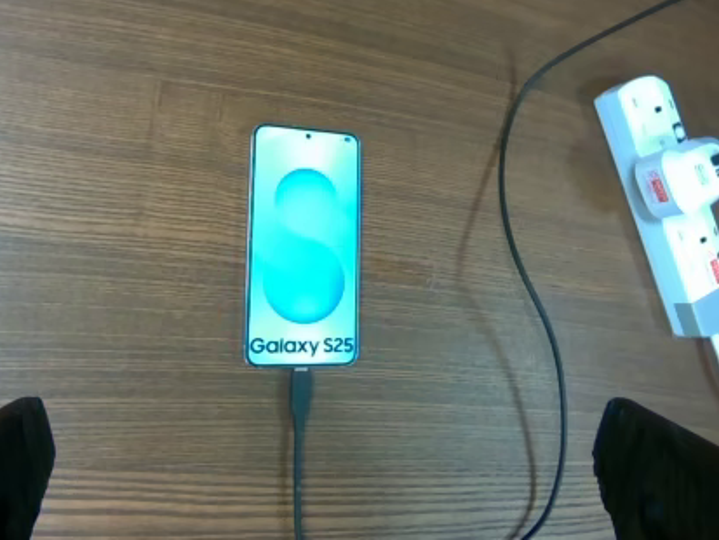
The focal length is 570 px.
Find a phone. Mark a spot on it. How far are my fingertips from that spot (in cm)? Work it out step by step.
Where the fingertips would meet: at (324, 428), depth: about 9.5 cm
Phone: at (303, 183), depth: about 35.0 cm
Forward = object depth - fingertip depth = 35.0 - 9.5 = 25.5 cm
Right of the fingertips: about -1.5 cm
Down from the fingertips: about -6.1 cm
Straight-line distance = sqrt(forward^2 + right^2 + down^2) = sqrt(25.5^2 + (-1.5)^2 + (-6.1)^2) = 26.3 cm
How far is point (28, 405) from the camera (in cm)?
8.9
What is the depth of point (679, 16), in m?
0.495
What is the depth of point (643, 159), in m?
0.417
